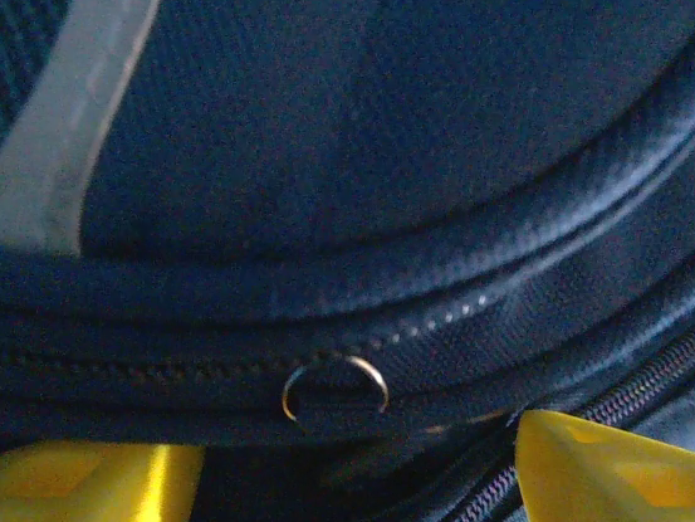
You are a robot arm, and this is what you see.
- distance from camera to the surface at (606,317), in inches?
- About 3.2 in
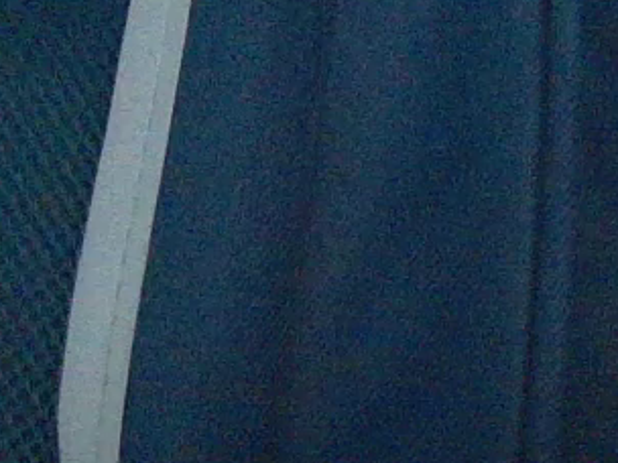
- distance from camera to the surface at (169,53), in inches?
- About 4.1 in
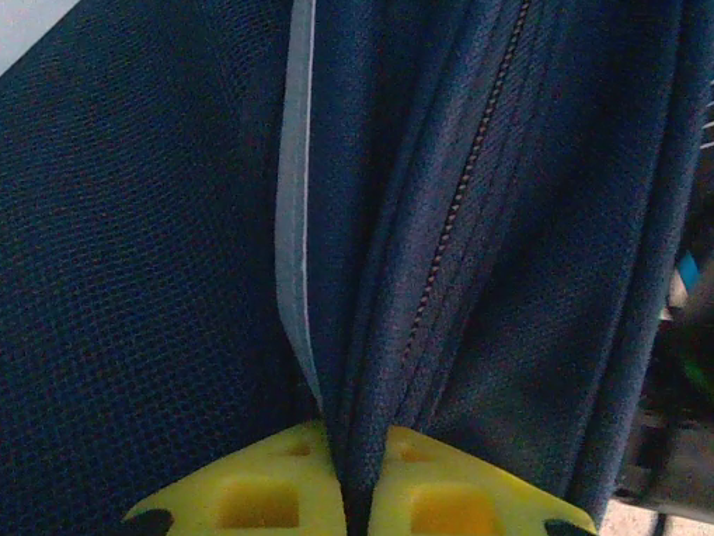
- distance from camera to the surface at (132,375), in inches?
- About 4.4 in
